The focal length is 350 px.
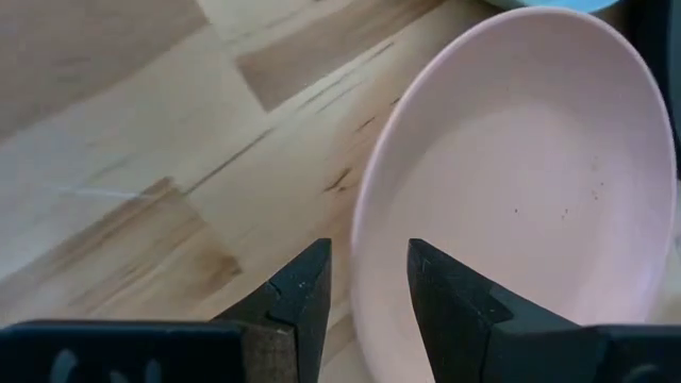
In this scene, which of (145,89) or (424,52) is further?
(424,52)

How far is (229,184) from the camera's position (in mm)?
131

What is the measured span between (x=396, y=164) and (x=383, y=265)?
44mm

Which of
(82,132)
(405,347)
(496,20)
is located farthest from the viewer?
(405,347)

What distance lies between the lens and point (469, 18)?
16.2 cm

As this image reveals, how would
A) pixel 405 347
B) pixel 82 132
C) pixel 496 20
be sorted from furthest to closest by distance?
pixel 405 347 > pixel 496 20 > pixel 82 132

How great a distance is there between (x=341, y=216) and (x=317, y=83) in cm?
5.7

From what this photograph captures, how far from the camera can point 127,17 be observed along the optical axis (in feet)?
0.361

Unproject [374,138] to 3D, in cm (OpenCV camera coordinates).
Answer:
(1.4, -2.5, 15.3)

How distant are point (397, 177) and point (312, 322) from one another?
89 mm

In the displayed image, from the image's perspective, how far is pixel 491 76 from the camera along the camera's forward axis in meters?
0.154

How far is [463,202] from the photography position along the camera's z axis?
0.547ft

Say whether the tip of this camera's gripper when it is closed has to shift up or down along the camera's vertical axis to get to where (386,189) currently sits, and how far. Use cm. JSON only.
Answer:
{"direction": "up", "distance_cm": 2.1}

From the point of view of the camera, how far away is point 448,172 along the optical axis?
16.1cm

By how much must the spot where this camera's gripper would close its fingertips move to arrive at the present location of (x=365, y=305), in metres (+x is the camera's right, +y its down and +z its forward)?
(-0.001, 0.027, 0.033)

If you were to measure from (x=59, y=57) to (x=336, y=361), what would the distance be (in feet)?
0.520

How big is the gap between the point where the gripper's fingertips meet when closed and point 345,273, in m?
0.051

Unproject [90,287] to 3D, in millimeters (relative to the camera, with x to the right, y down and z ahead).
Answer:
(-87, 32, 118)

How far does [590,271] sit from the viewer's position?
20.3 centimetres

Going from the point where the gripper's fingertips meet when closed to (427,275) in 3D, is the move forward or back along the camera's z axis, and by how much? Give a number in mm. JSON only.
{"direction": "back", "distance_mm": 24}

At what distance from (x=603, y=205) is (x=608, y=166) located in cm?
2.3

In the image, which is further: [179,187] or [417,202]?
[417,202]

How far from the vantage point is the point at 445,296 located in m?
0.075

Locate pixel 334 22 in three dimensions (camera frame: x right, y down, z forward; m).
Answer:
(-0.003, -0.069, 0.137)

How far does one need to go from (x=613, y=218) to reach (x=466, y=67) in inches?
5.58

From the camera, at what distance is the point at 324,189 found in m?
0.147

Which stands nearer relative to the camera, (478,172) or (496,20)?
(496,20)
